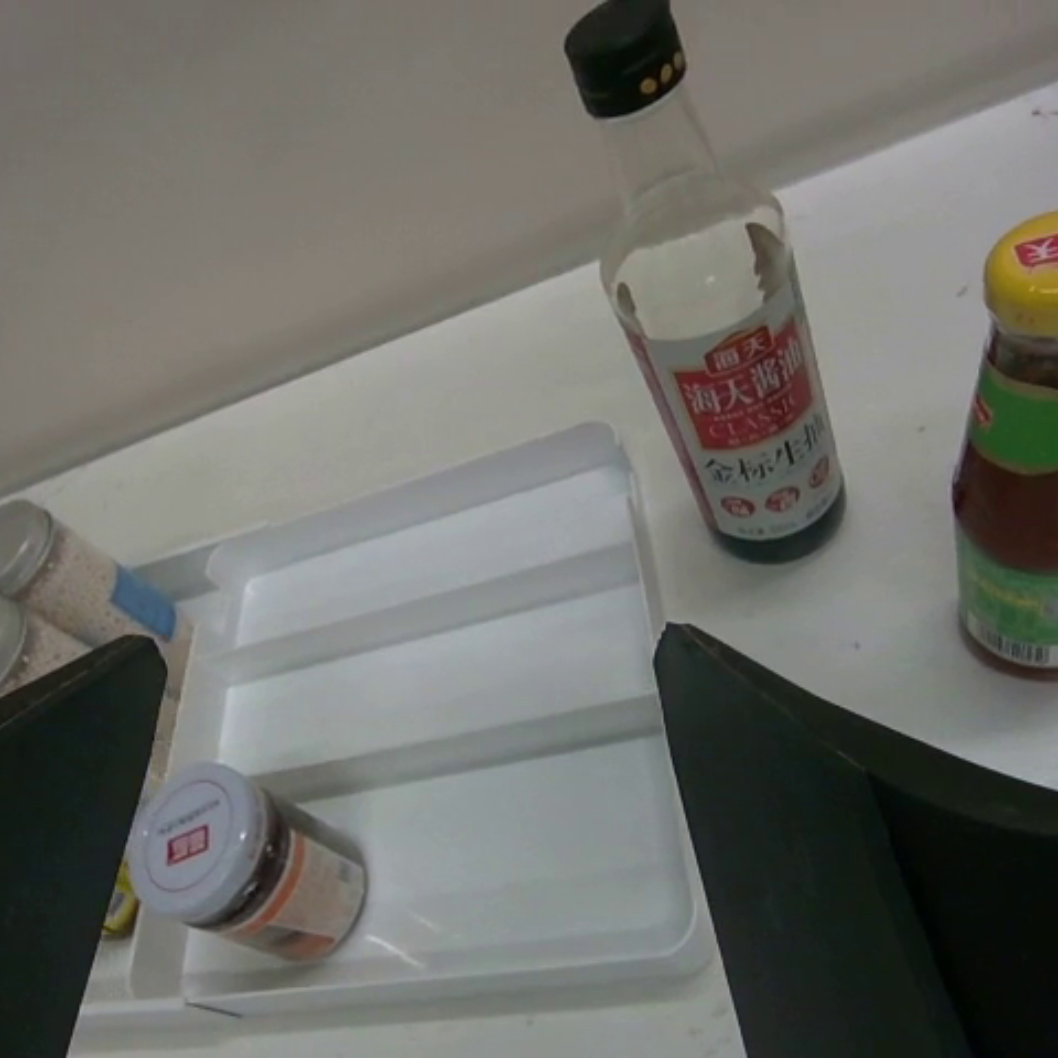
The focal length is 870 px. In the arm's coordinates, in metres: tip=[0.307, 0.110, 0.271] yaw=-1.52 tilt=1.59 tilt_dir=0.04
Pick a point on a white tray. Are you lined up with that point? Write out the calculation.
White tray: pixel (424, 660)
Spot straight below the gripper: (753, 984)
Offset right in the image: about -0.130 m
Offset up in the image: about 0.175 m
Image right, in the arm's axes = (cos(yaw), sin(yaw)) = (cos(-1.52), sin(-1.52)) = (0.051, -0.999)
Image up, in the arm's axes = (-sin(yaw), cos(yaw)) = (0.999, 0.051)
Move = offset right * image right + offset up * image up = -0.130 * (0.051, -0.999) + 0.175 * (0.999, 0.051) = (0.168, 0.139) m
New position = tip + move = (0.307, 0.110) + (0.168, 0.139) = (0.475, 0.249) m
Distance to move = sqrt(0.168^2 + 0.139^2) = 0.218 m
Lined up (within 0.02 m)? 0.218 >= 0.02, so no
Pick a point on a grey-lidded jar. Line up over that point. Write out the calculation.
Grey-lidded jar: pixel (23, 556)
Spot straight below the gripper: (753, 984)
Offset right in the image: about -0.276 m
Offset up in the image: about 0.196 m
Image right, in the arm's axes = (cos(yaw), sin(yaw)) = (cos(-1.52), sin(-1.52)) = (0.051, -0.999)
Image up, in the arm's axes = (-sin(yaw), cos(yaw)) = (0.999, 0.051)
Move = offset right * image right + offset up * image up = -0.276 * (0.051, -0.999) + 0.196 * (0.999, 0.051) = (0.182, 0.286) m
New position = tip + move = (0.307, 0.110) + (0.182, 0.286) = (0.489, 0.396) m
Distance to move = sqrt(0.182^2 + 0.286^2) = 0.339 m
Lined up to begin with (within 0.02 m)? 0.339 >= 0.02, so no
